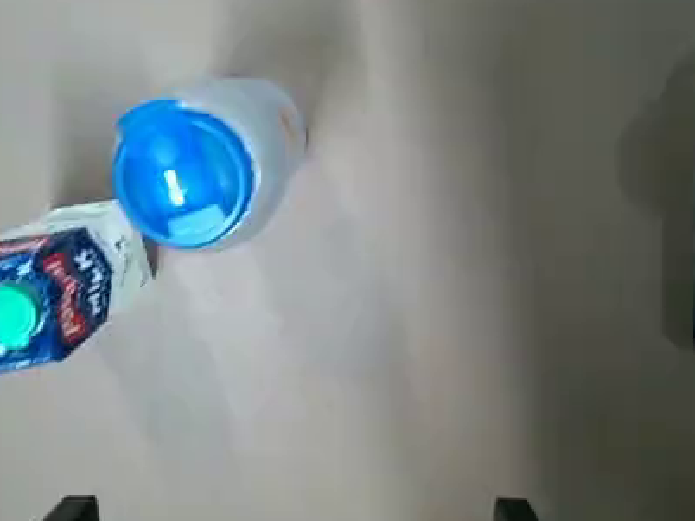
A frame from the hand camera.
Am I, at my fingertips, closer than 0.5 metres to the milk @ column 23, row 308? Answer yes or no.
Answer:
Yes.
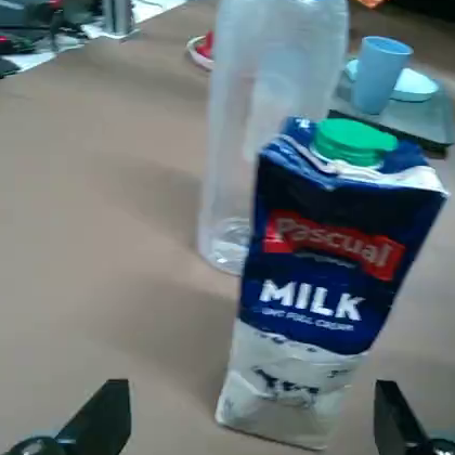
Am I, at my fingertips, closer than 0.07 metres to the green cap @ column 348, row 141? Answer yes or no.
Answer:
No.
